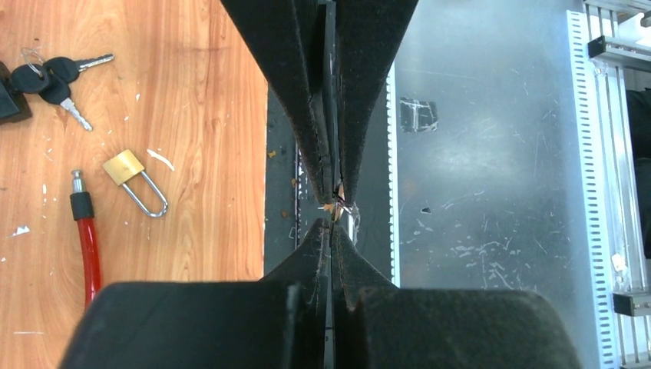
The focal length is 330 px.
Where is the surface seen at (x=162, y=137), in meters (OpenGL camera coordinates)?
(-0.181, 0.053, -0.353)

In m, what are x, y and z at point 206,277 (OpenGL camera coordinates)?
(-0.132, -0.095, -0.351)

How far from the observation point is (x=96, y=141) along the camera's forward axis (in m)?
0.334

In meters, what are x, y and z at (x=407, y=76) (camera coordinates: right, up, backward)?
(0.104, 0.152, -0.452)

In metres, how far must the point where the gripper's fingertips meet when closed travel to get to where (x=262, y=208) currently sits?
0.241

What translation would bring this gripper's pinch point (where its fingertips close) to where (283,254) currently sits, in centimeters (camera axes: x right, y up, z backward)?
(-5.4, -5.8, -23.3)

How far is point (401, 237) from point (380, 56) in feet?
1.219

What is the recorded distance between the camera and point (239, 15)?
0.063 m

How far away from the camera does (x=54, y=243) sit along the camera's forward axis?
0.314 meters

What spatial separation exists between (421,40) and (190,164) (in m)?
0.351

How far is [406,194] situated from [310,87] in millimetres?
369

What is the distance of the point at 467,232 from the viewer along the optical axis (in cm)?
45.1

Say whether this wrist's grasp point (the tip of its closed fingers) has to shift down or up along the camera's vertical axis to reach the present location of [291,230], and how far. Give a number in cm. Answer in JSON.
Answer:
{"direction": "down", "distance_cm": 3.1}

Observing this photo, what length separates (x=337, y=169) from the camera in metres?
0.104

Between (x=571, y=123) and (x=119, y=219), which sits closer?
(x=119, y=219)

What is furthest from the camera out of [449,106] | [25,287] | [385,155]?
[449,106]

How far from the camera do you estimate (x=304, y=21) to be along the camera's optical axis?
0.068 meters

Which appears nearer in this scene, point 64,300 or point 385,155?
point 64,300

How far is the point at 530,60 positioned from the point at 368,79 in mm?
580

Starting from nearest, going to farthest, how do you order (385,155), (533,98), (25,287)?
(25,287) → (385,155) → (533,98)

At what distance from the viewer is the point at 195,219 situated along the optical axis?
35.4 centimetres

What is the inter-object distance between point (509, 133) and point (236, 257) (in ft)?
1.393

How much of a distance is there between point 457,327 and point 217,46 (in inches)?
16.46

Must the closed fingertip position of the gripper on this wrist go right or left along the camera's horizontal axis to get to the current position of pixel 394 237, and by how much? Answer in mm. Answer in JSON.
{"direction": "right", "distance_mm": 80}

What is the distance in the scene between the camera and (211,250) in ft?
1.166

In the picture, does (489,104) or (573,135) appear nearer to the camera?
(489,104)

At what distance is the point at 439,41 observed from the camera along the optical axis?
475 mm
